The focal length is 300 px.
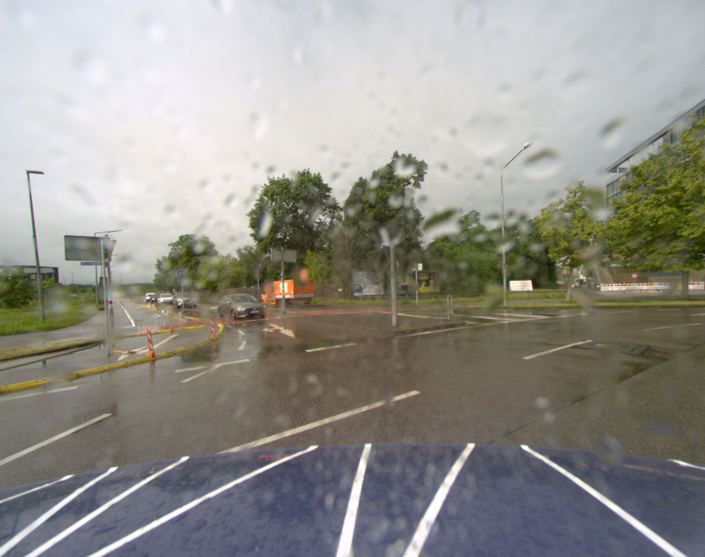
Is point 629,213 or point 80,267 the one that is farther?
point 629,213

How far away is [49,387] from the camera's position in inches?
243

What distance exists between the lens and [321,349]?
8756mm

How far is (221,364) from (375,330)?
5871 mm

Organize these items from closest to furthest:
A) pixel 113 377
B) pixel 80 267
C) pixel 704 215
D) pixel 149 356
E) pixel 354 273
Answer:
1. pixel 113 377
2. pixel 149 356
3. pixel 80 267
4. pixel 704 215
5. pixel 354 273

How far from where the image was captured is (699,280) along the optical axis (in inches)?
1523

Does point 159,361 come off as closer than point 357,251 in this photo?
Yes

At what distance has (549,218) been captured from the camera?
21.9m

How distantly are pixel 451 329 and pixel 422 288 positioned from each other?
25.6m

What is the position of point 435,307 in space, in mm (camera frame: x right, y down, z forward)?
(6613, 2358, 23664)

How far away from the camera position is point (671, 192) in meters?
20.0

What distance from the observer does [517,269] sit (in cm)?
5631

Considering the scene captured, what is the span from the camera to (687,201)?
766 inches

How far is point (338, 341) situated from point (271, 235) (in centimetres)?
3937

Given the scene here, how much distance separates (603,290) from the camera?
136 ft

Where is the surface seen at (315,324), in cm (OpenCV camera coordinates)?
(-170, 218, 1454)

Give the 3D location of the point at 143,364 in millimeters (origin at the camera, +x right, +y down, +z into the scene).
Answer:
(-5124, 2131, 7714)

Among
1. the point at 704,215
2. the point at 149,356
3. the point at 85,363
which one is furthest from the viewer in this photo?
the point at 704,215

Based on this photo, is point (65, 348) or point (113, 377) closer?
point (113, 377)

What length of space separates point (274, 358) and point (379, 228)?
25811mm

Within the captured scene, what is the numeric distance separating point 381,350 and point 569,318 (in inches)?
799

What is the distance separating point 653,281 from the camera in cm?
4125

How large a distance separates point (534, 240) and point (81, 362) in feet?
243
